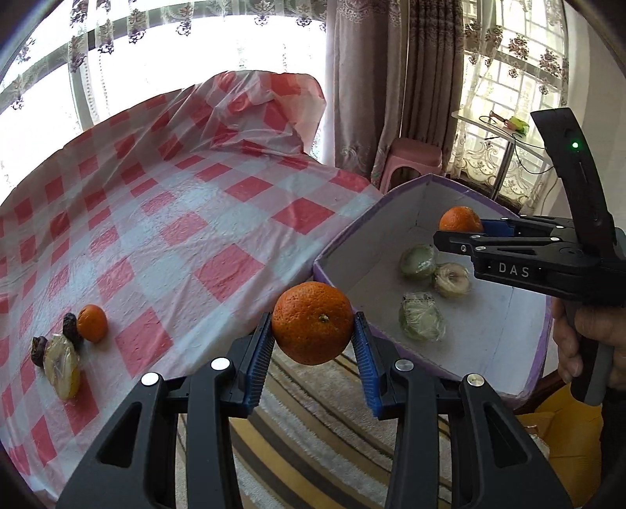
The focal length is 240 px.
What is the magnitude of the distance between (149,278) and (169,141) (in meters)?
0.418

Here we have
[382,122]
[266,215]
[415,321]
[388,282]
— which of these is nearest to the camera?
[415,321]

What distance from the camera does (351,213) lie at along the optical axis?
0.282 meters

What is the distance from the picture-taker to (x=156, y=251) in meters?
0.246

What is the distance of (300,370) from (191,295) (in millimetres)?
125

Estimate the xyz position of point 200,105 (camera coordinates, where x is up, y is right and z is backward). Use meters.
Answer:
(0.355, -0.263, -0.426)

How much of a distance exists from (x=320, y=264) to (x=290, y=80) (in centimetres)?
35.9

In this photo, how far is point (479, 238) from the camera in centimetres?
13.7

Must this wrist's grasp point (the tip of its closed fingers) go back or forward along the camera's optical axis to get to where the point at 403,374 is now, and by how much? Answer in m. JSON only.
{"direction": "back", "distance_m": 0.060}

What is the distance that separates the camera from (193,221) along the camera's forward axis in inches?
11.15

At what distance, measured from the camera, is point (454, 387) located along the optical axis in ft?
0.222

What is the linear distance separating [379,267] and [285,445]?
30.4cm

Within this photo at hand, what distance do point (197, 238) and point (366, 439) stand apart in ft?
0.851

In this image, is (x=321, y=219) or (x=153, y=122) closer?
(x=321, y=219)

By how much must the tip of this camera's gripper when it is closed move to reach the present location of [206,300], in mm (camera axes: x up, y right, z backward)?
(-2, -97, -71)

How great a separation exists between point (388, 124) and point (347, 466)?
3.842ft

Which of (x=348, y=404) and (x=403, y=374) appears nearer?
(x=403, y=374)

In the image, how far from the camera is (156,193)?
34.7 cm

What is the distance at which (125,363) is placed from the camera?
151mm

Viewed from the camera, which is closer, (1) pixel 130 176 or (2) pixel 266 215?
(2) pixel 266 215

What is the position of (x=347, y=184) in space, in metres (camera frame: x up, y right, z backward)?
(0.109, 0.048, -0.331)

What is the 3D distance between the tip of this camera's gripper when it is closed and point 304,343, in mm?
32

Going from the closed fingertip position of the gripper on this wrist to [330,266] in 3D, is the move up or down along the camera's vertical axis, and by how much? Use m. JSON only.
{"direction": "up", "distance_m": 0.029}

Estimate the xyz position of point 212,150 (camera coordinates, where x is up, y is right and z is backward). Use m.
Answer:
(0.241, -0.224, -0.460)

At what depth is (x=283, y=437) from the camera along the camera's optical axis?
112 millimetres

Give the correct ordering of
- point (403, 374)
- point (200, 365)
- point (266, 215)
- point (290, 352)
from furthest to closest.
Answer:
point (266, 215) → point (200, 365) → point (290, 352) → point (403, 374)

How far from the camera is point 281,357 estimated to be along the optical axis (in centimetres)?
16.6
